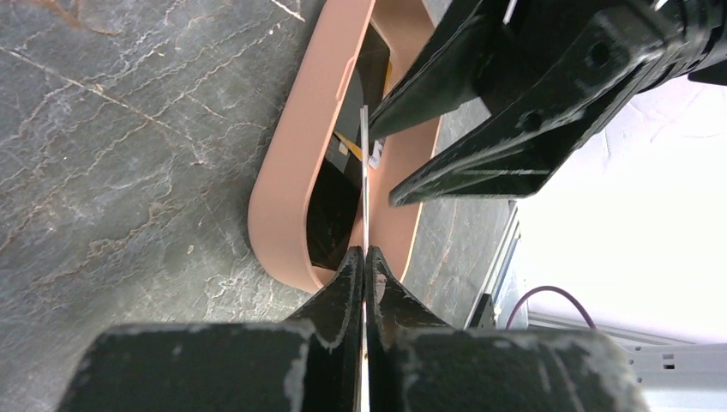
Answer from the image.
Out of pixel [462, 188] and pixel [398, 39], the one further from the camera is pixel [398, 39].
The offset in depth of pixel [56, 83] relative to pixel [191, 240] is -1.6 inches.
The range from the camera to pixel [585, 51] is 5.1 inches.
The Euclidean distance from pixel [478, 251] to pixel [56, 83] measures 17.9 inches.
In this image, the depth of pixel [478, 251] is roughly 19.2 inches.
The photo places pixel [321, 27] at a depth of 7.9 inches.
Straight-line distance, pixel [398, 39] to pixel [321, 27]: 3.1 inches.
